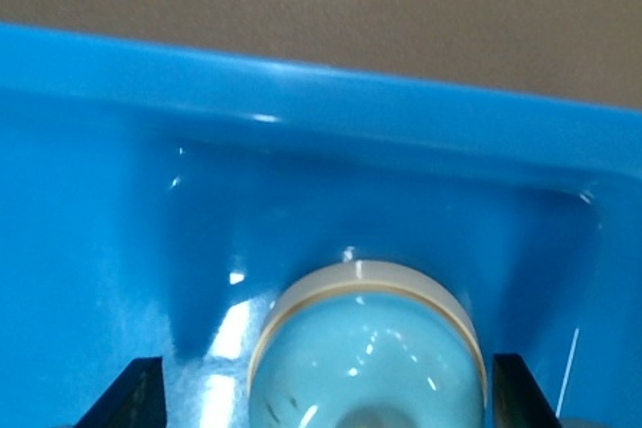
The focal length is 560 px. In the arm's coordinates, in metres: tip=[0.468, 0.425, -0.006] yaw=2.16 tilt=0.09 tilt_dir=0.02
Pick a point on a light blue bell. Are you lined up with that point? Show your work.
Light blue bell: pixel (369, 369)
Where the gripper would land: (327, 365)
Gap right in the image ≈ 0.014 m
Gap up in the image ≈ 0.023 m
Image right, in the arm's axes = (cos(yaw), sin(yaw)) = (cos(2.16), sin(2.16)) = (-0.556, 0.831)
Image up, in the arm's axes = (-sin(yaw), cos(yaw)) = (-0.831, -0.556)
Move = gap right * image right + gap up * image up = 0.014 * (-0.556, 0.831) + 0.023 * (-0.831, -0.556) = (-0.027, -0.001) m
New position = tip + move = (0.468, 0.425) + (-0.027, -0.001) = (0.441, 0.424) m
Length of the move = sqrt((-0.027)^2 + (-0.001)^2) = 0.027 m
Lined up (within 0.02 m)? 0.027 >= 0.02, so no
